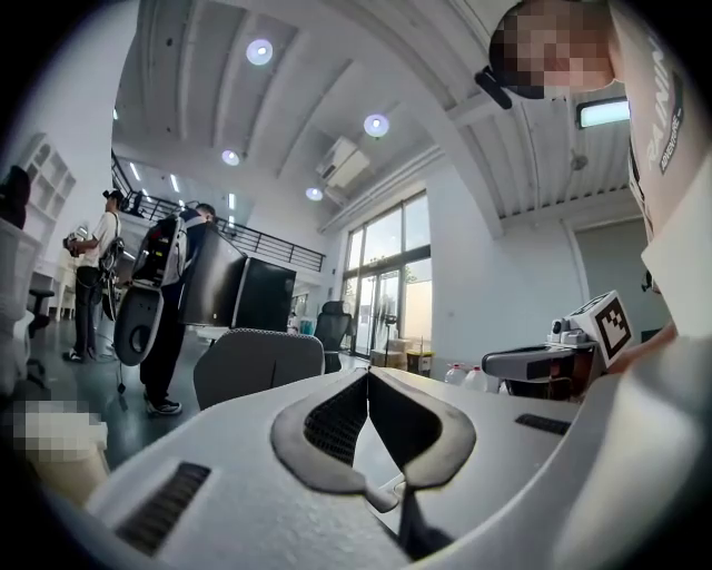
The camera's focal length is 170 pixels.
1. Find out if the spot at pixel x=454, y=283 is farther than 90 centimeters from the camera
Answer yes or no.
yes
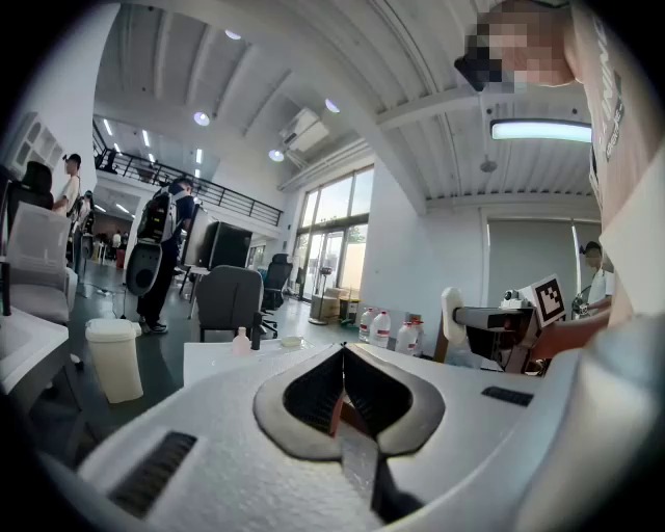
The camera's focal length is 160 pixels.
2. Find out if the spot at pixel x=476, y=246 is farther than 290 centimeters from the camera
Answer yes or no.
no
